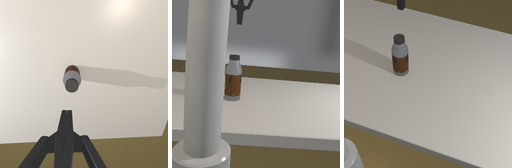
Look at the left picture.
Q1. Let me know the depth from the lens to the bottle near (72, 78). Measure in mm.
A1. 229 mm.

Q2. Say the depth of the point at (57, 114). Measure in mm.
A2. 404 mm.

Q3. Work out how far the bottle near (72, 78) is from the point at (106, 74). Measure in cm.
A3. 17 cm.

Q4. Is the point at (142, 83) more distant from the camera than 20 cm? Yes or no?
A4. Yes.

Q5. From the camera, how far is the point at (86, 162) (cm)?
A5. 147 cm.

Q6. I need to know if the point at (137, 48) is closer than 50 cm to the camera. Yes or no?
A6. Yes.

